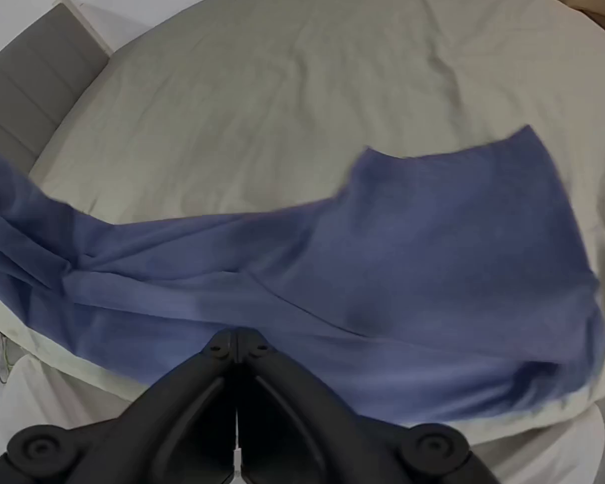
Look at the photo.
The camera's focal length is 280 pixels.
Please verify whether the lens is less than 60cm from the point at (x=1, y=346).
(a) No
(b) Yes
(a)
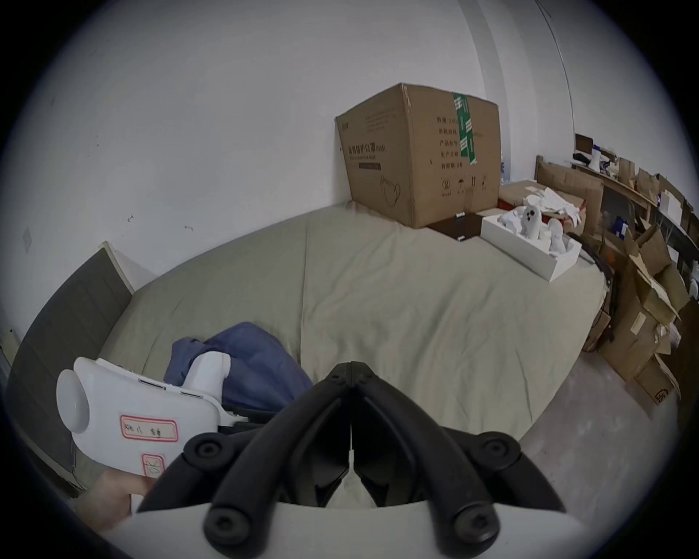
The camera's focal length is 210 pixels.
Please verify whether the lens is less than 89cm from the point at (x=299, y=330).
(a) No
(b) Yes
(b)
